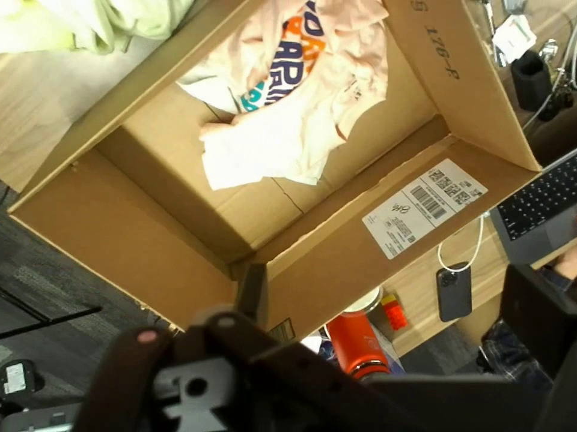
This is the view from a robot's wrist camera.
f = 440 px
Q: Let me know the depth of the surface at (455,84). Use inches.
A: About 21 in.
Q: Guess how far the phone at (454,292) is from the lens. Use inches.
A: About 37 in.
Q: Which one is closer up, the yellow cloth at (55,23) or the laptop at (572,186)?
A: The yellow cloth.
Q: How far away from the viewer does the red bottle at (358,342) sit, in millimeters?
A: About 736 mm.
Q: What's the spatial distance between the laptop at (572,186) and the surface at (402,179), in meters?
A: About 0.44 m.
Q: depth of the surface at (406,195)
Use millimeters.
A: About 633 mm.
